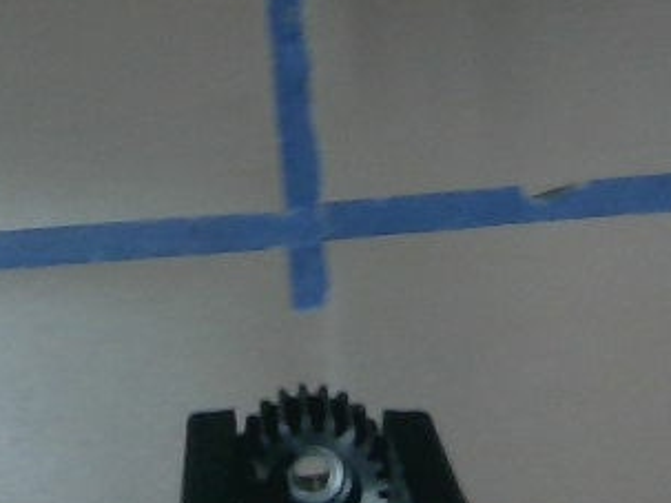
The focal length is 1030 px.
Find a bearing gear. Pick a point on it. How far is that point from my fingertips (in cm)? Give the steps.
Where the fingertips would meet: pixel (308, 477), depth ≈ 16.0 cm
Bearing gear: pixel (313, 450), depth ≈ 14.5 cm
Forward = object depth − fingertip depth = 14.5 − 16.0 = -1.5 cm
Right of the fingertips ≈ 0.0 cm
Down from the fingertips ≈ -0.9 cm
Distance = √(forward² + right² + down²) = √((-1.5)² + 0.0² + (-0.9)²) = 1.7 cm
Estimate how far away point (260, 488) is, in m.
0.136
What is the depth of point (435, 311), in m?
0.262
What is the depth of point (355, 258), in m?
0.258
